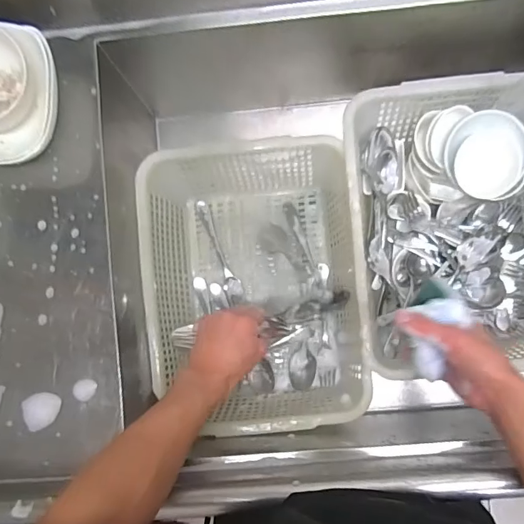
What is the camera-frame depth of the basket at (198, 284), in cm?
67.2
